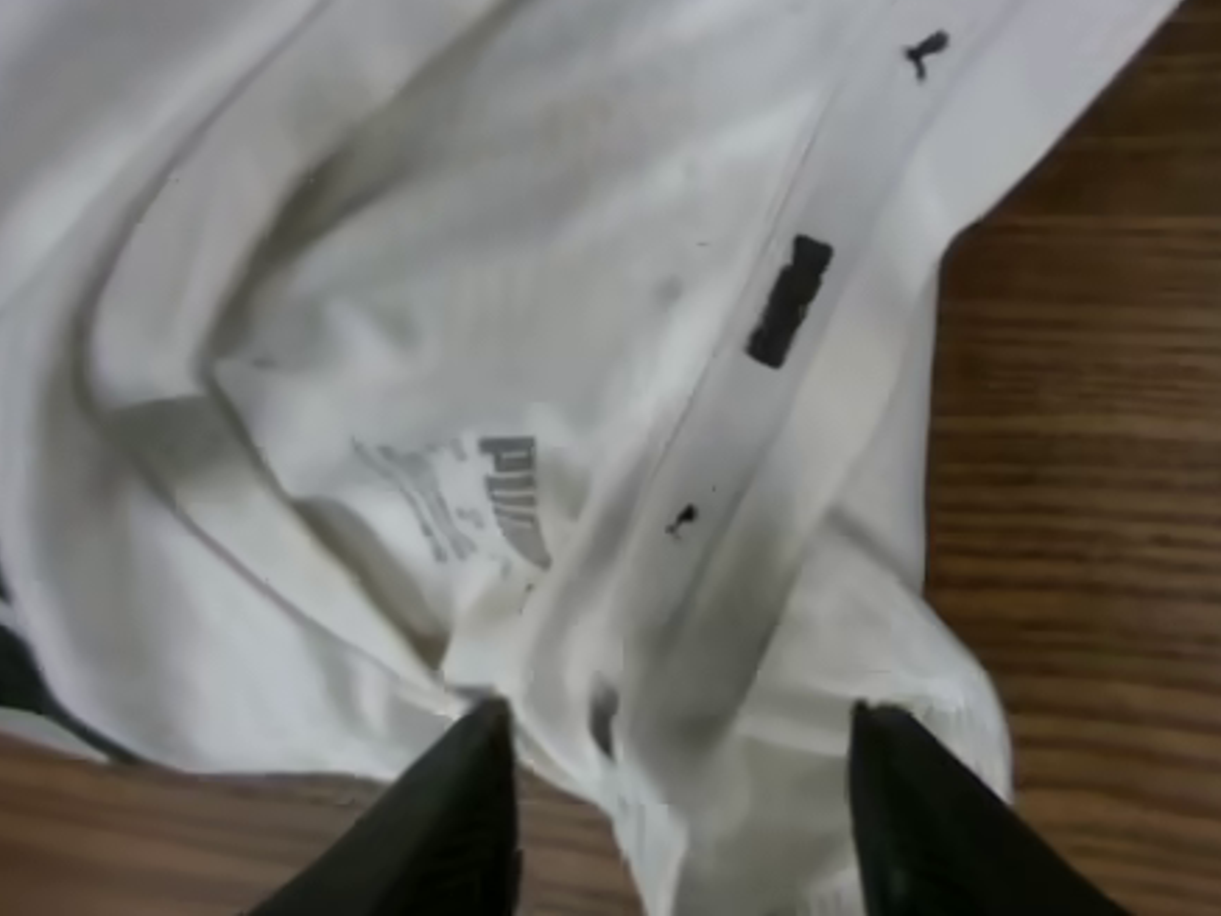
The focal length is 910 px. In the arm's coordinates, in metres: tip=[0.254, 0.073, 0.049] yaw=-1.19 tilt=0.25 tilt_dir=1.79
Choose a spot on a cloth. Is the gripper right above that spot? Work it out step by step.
Cloth: at (336, 529)
Spot straight below the gripper: (755, 596)
Offset right in the picture ≈ -0.061 m
Offset up in the picture ≈ 0.004 m
Picture right, in the arm's axes = (cos(yaw), sin(yaw)) = (cos(-1.19), sin(-1.19)) = (0.372, -0.928)
Picture up, in the arm's axes = (-sin(yaw), cos(yaw)) = (0.928, 0.372)
Move = offset right × picture right + offset up × picture up = -0.061 × (0.372, -0.928) + 0.004 × (0.928, 0.372) = (-0.019, 0.058) m
Goal = tip + move = (0.254, 0.073) + (-0.019, 0.058) = (0.235, 0.131) m
Length of the move = √((-0.019)² + 0.058²) = 0.061 m
Lined up (within 0.02 m)? 0.061 ≥ 0.02, so no
